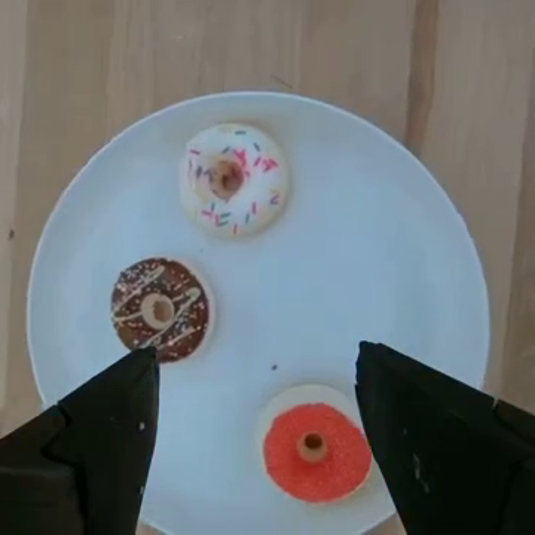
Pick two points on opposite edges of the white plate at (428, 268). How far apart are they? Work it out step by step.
Real span ≈ 20.8 cm
Opposite edges: (27, 313), (488, 313)
Span in the image = 488 - 27 = 461 px
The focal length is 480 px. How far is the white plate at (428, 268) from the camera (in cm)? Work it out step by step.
Distance = focal length · real span / span in the image = 480 · 20.8 / 461 = 21.7 cm
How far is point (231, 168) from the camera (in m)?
0.212
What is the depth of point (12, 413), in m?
0.265
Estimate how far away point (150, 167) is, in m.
0.228
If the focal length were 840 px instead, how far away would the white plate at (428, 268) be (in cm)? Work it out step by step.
Distance = focal length · real span / span in the image = 840 · 20.8 / 461 = 37.9 cm
